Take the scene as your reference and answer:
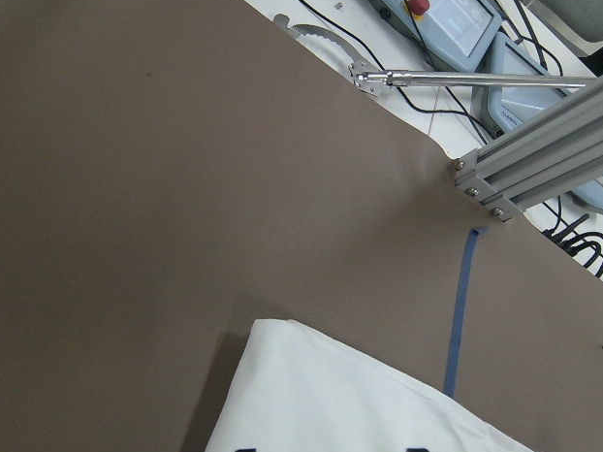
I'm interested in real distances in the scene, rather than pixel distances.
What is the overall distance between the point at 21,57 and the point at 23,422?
0.187 metres

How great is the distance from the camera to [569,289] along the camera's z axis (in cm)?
43.6

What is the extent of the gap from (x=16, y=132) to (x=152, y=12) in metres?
0.129

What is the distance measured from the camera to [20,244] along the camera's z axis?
0.693 ft

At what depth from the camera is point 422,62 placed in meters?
0.647

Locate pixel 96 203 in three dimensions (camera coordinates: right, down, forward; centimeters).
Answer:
(-10.8, -1.2, 23.6)

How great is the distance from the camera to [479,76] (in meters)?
0.621

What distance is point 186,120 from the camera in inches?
11.18

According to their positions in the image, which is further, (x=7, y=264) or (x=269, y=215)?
(x=269, y=215)

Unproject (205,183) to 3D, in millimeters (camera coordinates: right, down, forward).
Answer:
(-59, -26, 274)

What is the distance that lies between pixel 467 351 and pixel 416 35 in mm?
460

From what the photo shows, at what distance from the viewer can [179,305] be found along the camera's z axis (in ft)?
0.784

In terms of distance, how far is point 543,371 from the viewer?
371 mm

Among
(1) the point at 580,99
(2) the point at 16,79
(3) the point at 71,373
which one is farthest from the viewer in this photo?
(1) the point at 580,99

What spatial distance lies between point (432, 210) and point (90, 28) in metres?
0.278

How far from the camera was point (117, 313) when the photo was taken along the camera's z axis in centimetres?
22.2

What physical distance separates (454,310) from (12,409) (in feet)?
0.934

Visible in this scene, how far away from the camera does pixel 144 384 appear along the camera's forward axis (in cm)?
21.6

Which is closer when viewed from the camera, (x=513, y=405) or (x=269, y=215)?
(x=269, y=215)

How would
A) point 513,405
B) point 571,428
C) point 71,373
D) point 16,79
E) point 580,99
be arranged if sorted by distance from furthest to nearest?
point 571,428 > point 513,405 > point 580,99 > point 16,79 > point 71,373

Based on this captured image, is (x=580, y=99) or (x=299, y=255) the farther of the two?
(x=580, y=99)

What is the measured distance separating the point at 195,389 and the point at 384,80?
435mm

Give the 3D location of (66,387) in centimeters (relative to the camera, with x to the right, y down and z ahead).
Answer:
(-10.5, 7.2, 19.9)
